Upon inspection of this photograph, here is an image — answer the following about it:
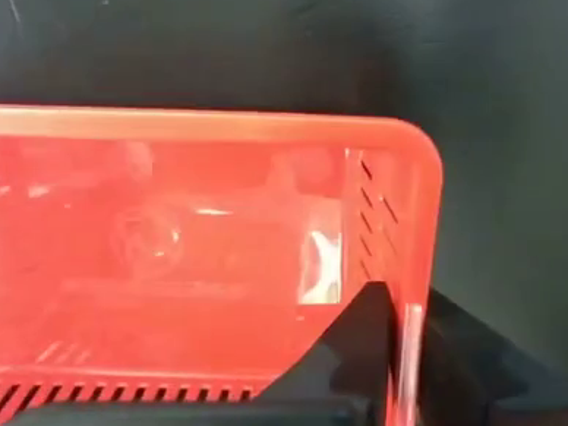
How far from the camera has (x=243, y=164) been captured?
0.472 ft

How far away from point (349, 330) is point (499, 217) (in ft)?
0.31

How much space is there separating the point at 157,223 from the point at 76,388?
6.7 cm

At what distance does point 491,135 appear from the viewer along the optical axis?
0.14 meters

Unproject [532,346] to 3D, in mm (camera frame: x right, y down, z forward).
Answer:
(95, 51, 168)

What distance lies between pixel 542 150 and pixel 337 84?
67 mm

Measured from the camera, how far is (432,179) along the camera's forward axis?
6.7cm

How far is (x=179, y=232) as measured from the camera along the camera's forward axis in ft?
0.51

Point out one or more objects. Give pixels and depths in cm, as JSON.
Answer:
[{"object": "side wall", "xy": [398, 296], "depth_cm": 8.2}]

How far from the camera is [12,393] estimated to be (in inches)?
6.81

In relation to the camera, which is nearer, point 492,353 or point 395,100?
point 492,353

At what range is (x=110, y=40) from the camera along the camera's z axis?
13.6 centimetres

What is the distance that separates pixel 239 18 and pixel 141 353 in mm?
115

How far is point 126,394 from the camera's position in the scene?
0.17 m

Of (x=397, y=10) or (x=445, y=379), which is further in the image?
(x=397, y=10)

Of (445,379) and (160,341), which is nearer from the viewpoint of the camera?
(445,379)

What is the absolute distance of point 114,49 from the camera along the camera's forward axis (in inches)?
5.41

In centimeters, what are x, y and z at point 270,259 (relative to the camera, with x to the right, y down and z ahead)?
(-0.4, 1.5, 15.5)
